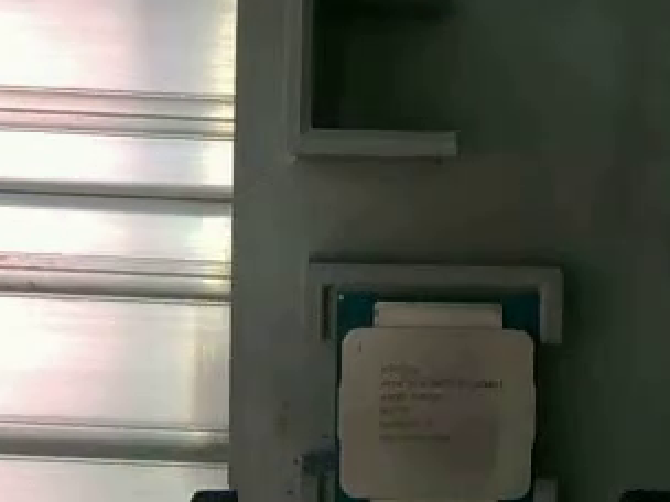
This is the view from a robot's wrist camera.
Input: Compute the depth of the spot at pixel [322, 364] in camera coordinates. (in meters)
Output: 0.205
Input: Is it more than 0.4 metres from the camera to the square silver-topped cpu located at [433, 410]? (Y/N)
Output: N.
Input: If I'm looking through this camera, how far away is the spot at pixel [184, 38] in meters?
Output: 0.206
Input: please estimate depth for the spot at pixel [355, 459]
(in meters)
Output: 0.195
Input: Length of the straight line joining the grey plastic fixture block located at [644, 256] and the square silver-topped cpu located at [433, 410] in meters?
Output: 0.062
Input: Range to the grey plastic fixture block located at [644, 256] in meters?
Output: 0.203
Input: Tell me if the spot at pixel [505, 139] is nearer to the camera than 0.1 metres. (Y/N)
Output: N.
